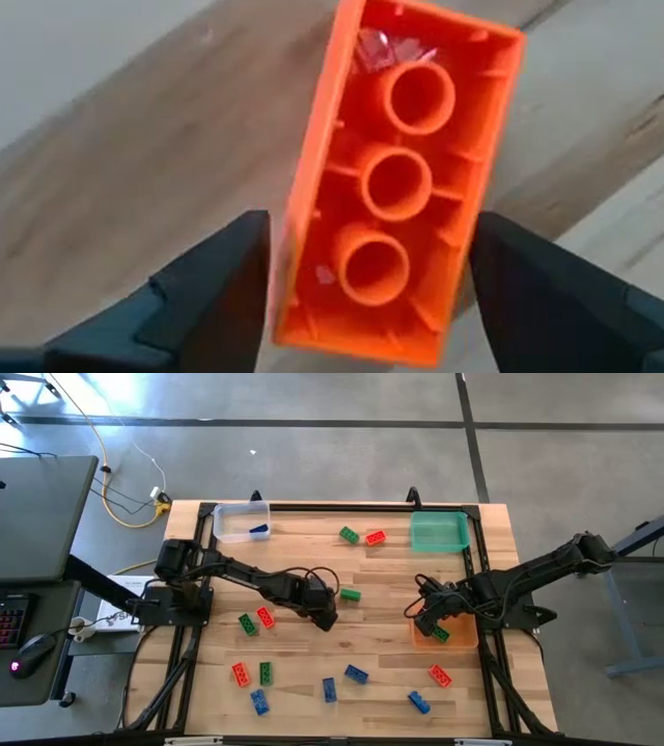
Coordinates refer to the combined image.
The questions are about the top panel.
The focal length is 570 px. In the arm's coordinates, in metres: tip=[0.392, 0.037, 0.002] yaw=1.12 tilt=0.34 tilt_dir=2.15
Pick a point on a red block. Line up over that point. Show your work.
Red block: at (398, 172)
Where the gripper would land: (380, 241)
Gap right in the image ≈ 0.002 m
Gap up in the image ≈ 0.014 m
Image right, in the arm's axes = (cos(yaw), sin(yaw)) = (cos(1.12), sin(1.12)) = (0.436, 0.900)
Image up, in the arm's axes = (-sin(yaw), cos(yaw)) = (-0.900, 0.436)
Move = gap right · image right + gap up · image up = 0.002 · (0.436, 0.900) + 0.014 · (-0.900, 0.436) = (-0.012, 0.008) m
Target = tip + move = (0.392, 0.037) + (-0.012, 0.008) = (0.380, 0.045) m
Length of the move = √((-0.012)² + 0.008²) = 0.014 m
Lined up before the move (within 0.02 m)? 0.014 < 0.02, so yes
